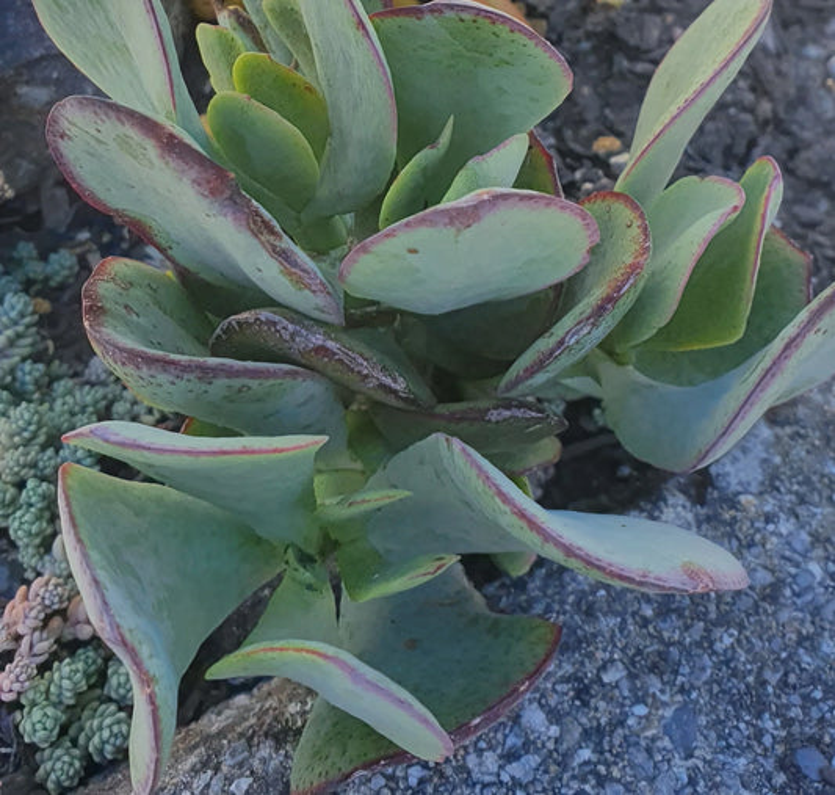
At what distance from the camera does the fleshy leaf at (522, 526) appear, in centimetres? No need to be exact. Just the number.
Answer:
33
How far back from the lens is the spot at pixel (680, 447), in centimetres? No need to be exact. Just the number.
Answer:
41
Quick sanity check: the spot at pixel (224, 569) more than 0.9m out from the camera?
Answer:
Nope
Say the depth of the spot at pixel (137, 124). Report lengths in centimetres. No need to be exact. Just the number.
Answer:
34
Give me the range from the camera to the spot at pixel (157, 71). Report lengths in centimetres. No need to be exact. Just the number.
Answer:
37
